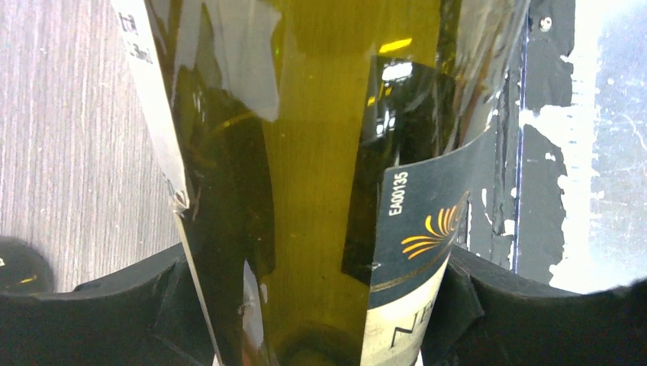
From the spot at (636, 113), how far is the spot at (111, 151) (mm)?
439 mm
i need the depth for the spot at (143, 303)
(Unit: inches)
2.8 in
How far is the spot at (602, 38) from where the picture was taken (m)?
0.285 m
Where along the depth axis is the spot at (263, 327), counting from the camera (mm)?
75 mm
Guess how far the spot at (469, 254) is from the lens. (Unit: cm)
9.9 cm
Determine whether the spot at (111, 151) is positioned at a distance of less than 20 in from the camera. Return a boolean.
true
